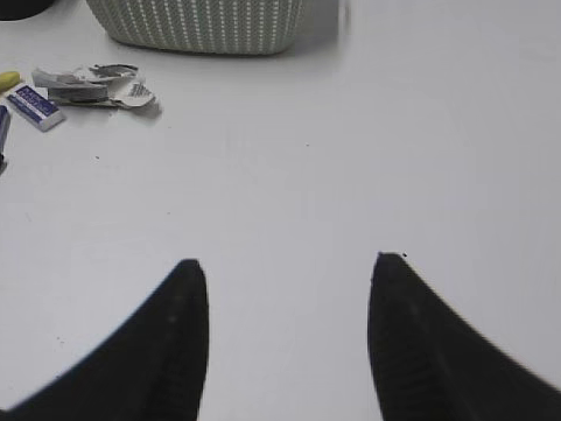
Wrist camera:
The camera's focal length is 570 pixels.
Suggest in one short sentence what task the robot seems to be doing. It seems to be clearing or sorting small items on a table, possibly into a basket.
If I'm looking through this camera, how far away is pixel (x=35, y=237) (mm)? ~393 mm
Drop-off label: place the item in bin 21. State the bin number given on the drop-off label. Bin 21
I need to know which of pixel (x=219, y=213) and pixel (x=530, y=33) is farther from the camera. Pixel (x=530, y=33)
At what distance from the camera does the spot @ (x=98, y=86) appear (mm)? ~449 mm
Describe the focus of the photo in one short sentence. The tabletop and the items on it look fairly sharp, while the dark shapes at the bottom edge are blurred.
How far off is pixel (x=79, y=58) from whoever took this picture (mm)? ~498 mm
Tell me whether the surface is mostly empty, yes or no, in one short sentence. Yes, most of the surface is bare.
